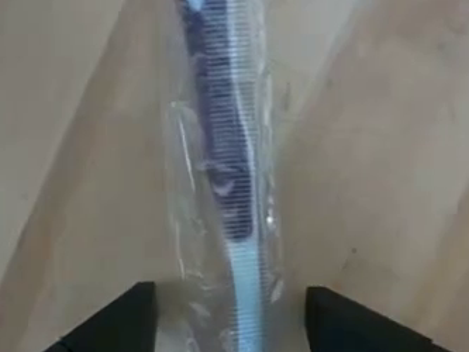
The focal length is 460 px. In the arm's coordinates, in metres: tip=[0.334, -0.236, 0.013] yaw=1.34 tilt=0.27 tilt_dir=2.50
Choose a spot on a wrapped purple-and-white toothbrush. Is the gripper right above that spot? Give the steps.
Wrapped purple-and-white toothbrush: pixel (227, 178)
Spot straight below the gripper: (232, 303)
Error right in the image ≈ -0.002 m
Error up in the image ≈ 0.029 m
Image right, in the arm's axes = (cos(yaw), sin(yaw)) = (cos(1.34), sin(1.34)) = (0.229, 0.973)
Image up, in the arm's axes = (-sin(yaw), cos(yaw)) = (-0.973, 0.229)
Move = error right × image right + error up × image up = -0.002 × (0.229, 0.973) + 0.029 × (-0.973, 0.229) = (-0.029, 0.005) m
Target = tip + move = (0.334, -0.236) + (-0.029, 0.005) = (0.305, -0.231) m
Distance to move = √((-0.029)² + 0.005²) = 0.029 m
Lined up (within 0.02 m)? 0.029 ≥ 0.02, so no
